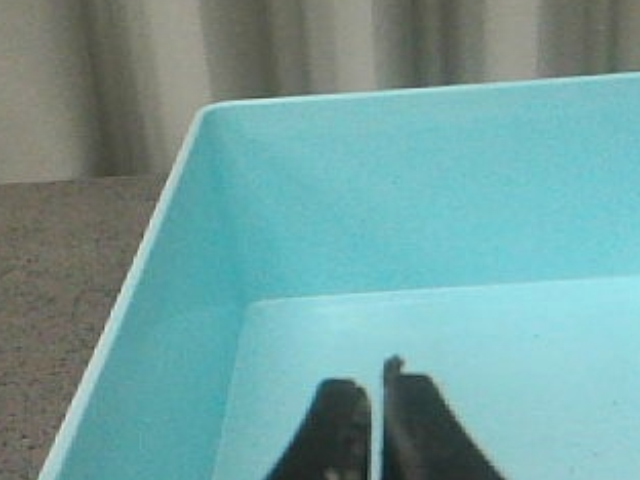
The photo places the box at 450,181 at a depth of 0.451 meters.
The photo places the spot at pixel 491,401 at a depth of 0.397 meters.
The photo places the spot at pixel 204,362 at a depth of 0.381 meters.
The photo places the spot at pixel 200,218 at a depth of 0.402 meters.
The photo places the spot at pixel 261,308 at a depth of 0.473 meters.
The photo places the spot at pixel 44,335 at a depth of 0.484 meters.
The z-distance from the camera to the spot at pixel 152,294 is 0.320 meters.
From where the picture was taken, the spot at pixel 604,216 is about 0.457 meters away.
